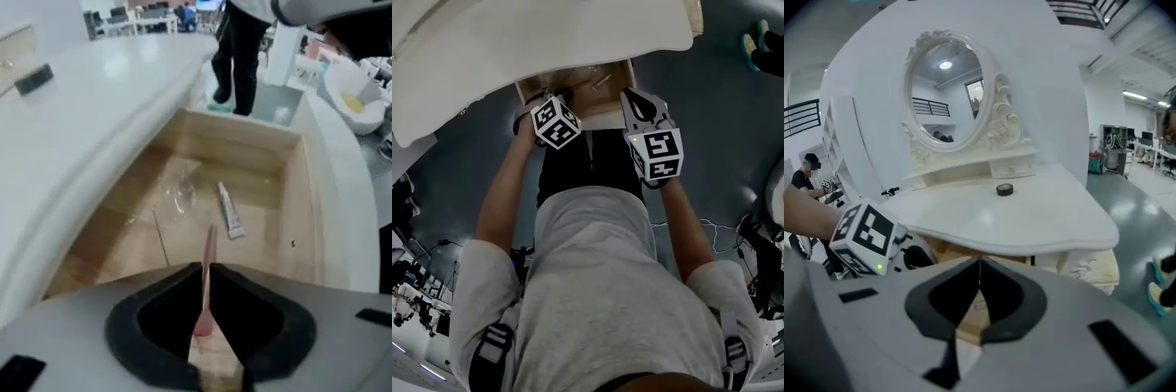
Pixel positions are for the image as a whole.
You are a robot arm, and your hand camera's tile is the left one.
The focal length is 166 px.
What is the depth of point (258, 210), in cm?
21.0
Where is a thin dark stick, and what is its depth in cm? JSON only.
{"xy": [159, 235], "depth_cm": 19.5}
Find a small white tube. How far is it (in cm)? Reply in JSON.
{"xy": [231, 211], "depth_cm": 20.6}
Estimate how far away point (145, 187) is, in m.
0.235
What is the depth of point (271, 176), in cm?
23.7
